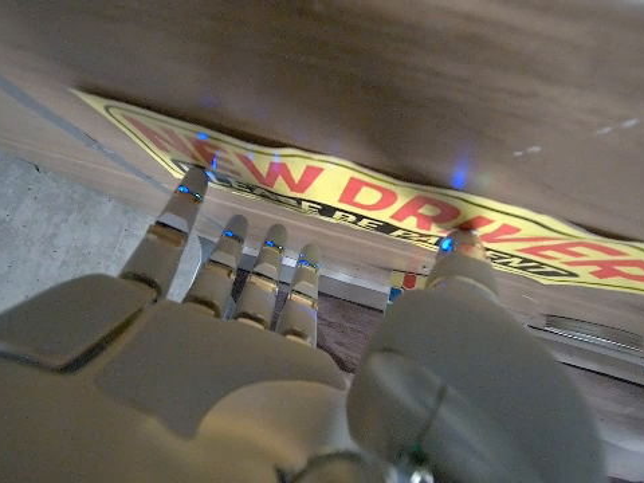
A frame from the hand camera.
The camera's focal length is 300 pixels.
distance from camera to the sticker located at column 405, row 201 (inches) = 5
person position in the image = not visible
